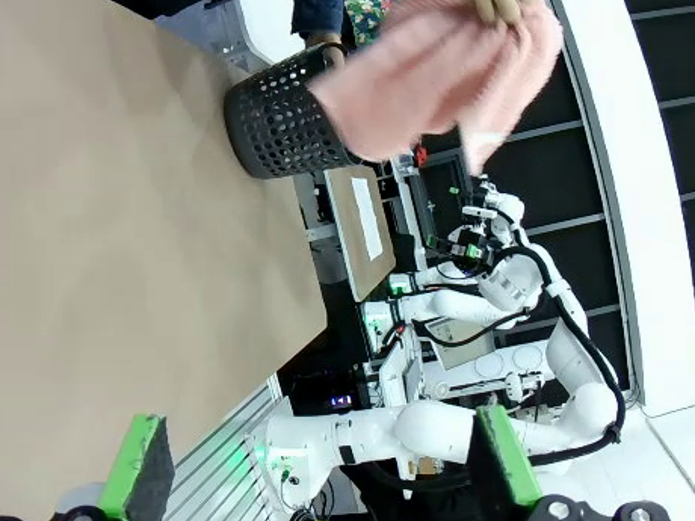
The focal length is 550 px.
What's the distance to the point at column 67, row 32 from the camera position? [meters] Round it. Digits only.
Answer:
0.54
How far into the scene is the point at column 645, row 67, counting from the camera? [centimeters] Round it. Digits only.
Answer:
407
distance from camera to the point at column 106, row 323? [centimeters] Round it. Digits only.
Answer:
53
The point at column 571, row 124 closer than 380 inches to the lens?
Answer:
Yes.
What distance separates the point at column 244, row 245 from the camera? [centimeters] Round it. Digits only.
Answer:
92
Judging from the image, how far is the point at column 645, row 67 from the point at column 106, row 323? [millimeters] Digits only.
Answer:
4859
